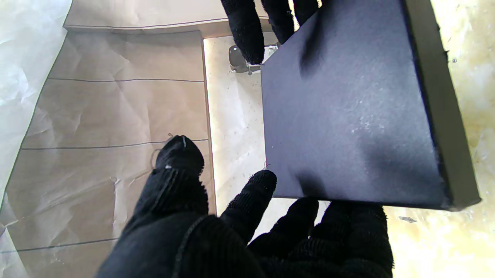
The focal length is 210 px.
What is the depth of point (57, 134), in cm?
55.3
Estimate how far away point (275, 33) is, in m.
0.19
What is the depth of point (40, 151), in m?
0.52
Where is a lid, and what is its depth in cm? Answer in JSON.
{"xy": [356, 116], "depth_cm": 12.6}
